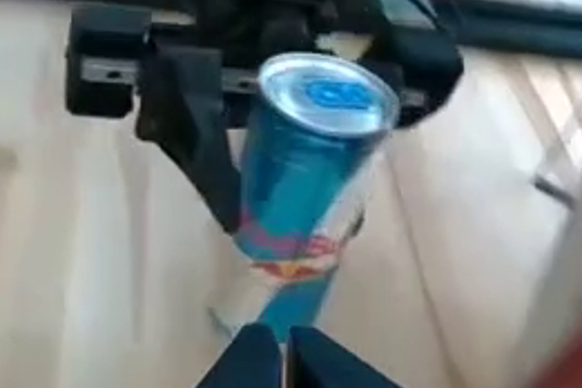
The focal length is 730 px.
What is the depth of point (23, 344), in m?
0.411
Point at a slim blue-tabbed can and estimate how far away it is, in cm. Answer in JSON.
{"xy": [328, 108], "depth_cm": 25.6}
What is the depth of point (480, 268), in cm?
50.9
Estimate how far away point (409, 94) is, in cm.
35.6
